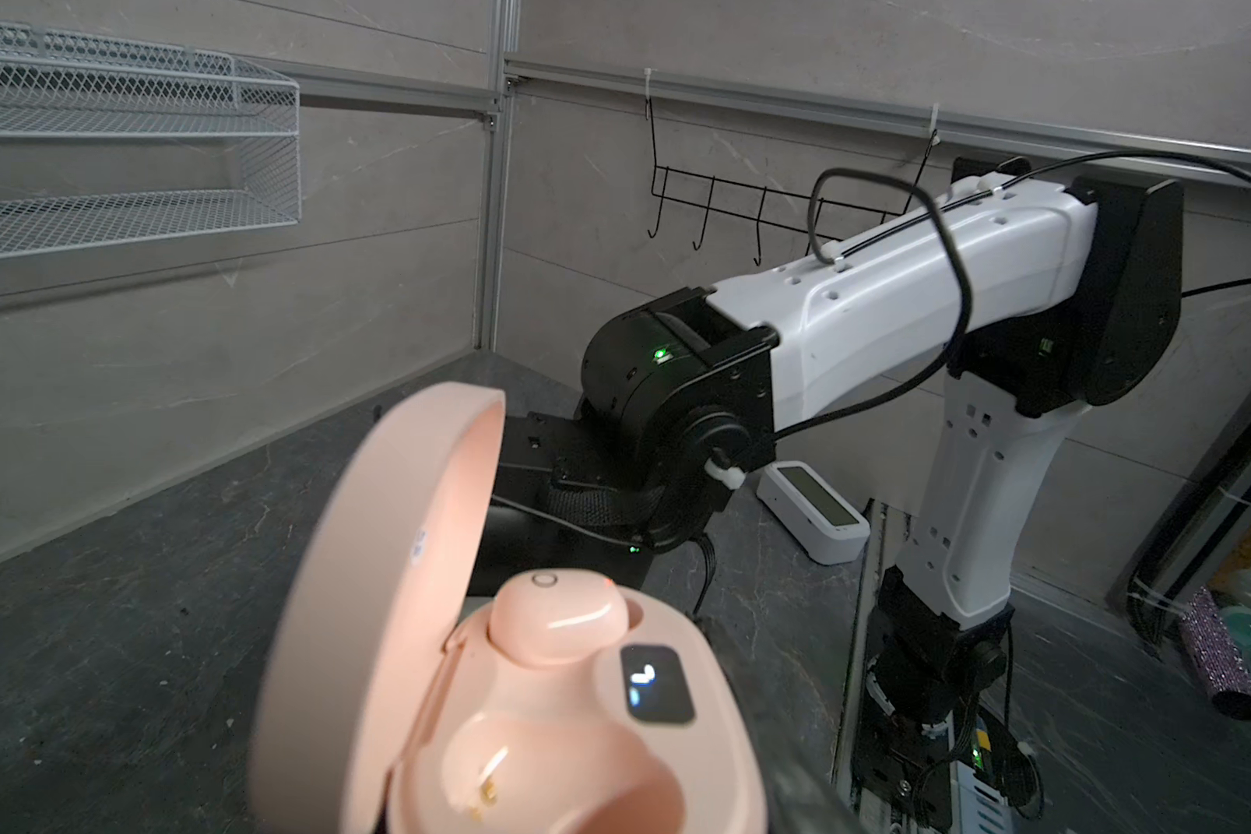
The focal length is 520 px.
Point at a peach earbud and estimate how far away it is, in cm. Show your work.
Location: (560, 615)
Opposite edges: (490, 618), (628, 618)
Span in the image = 628 - 490 = 138 px
Actual span: about 2.0 cm
Distance = focal length * actual span / span in the image = 520 * 2.0 / 138 = 7.5 cm
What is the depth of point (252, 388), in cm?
68.2
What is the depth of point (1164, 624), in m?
0.603
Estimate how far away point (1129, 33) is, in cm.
51.4
